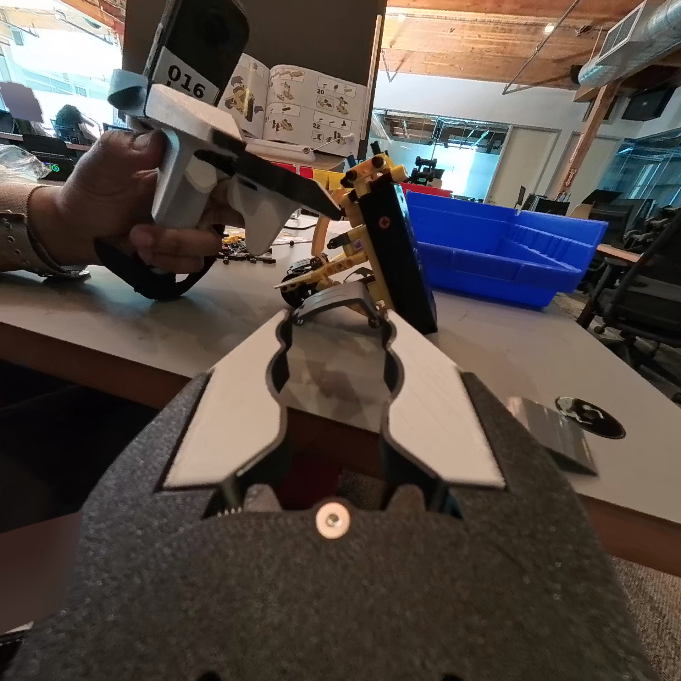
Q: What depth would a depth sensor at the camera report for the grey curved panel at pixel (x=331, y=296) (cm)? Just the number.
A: 14.2
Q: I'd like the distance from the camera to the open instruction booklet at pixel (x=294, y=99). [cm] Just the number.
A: 51.6
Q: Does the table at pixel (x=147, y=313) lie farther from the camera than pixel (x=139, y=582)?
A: yes
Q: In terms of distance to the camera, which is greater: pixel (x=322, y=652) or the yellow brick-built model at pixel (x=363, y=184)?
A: yellow brick-built model at pixel (x=363, y=184)
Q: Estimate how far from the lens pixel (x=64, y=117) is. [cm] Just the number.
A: 312.1
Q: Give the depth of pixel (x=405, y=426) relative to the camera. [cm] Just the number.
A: 7.5
